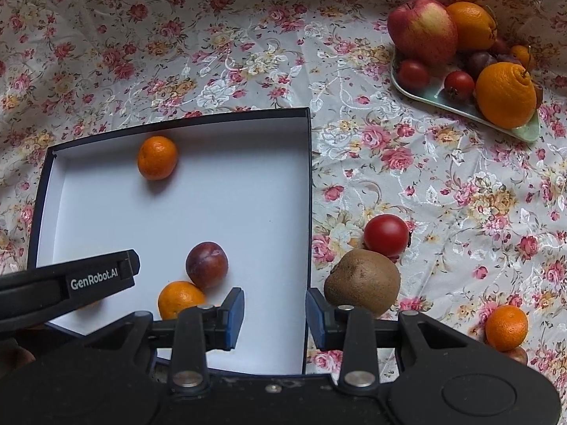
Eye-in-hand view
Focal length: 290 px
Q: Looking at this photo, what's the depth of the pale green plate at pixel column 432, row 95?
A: 9.8 inches
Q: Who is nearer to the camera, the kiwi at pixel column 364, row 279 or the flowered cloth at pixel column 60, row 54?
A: the kiwi
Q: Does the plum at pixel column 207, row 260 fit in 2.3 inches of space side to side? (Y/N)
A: Y
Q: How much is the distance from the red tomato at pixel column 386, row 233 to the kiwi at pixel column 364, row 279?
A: 1.7 inches
